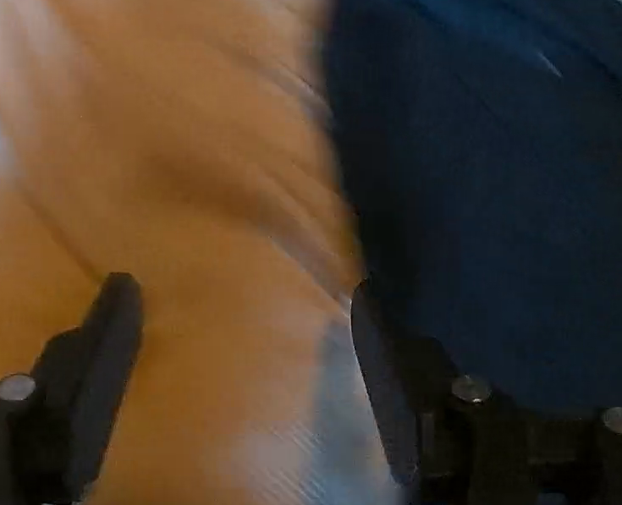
Pixel (x=543, y=110) sits 259 mm from the camera.
The nearer to the camera, of pixel (x=556, y=211) and pixel (x=20, y=359), is pixel (x=20, y=359).
The actual distance between pixel (x=448, y=384) and pixel (x=20, y=359) is close to 112 mm.
The Euclidean distance from pixel (x=543, y=110) to pixel (x=157, y=169) measures 208 mm.
Pixel (x=448, y=384) has a depth from the camera of 85 mm.
The vector from pixel (x=556, y=211) to pixel (x=221, y=198) has a length of 160 mm.
Measured from the camera, pixel (x=221, y=198) is 172 mm away.
Pixel (x=157, y=169) is at a depth of 164 mm.
